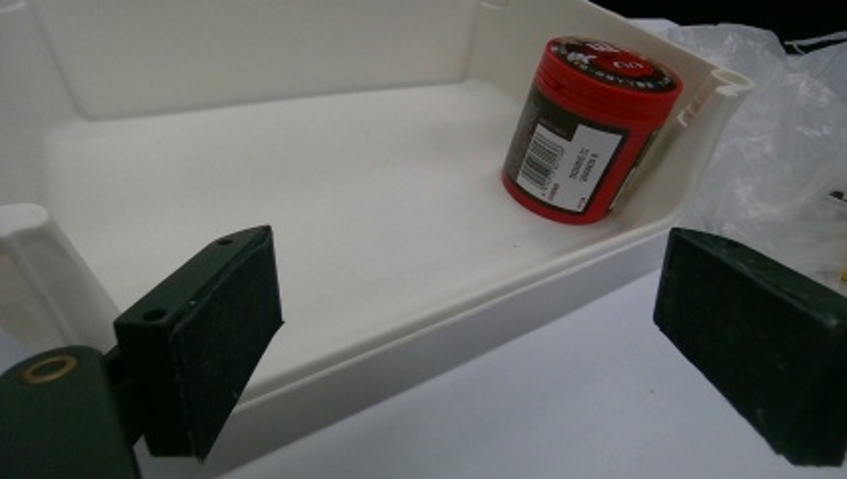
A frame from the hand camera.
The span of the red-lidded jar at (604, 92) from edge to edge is 2 inches.
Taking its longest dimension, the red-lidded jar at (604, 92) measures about 3 inches.
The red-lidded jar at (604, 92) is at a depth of 7 inches.
